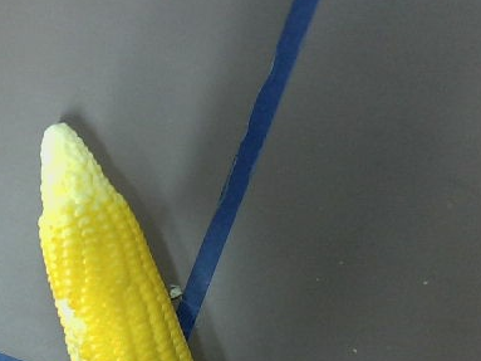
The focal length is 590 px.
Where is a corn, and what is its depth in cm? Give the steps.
Location: (131, 341)
Endpoints: (66, 345), (173, 309)
Size in the image = √((173 - 66)² + (345 - 309)²) = 113 px
Physical size ≈ 4.8 cm
Distance = focal length · physical size / size in the image = 590 · 4.8 / 113 = 25.1 cm
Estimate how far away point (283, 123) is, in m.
0.270
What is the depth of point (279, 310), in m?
0.288
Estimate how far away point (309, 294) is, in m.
0.286
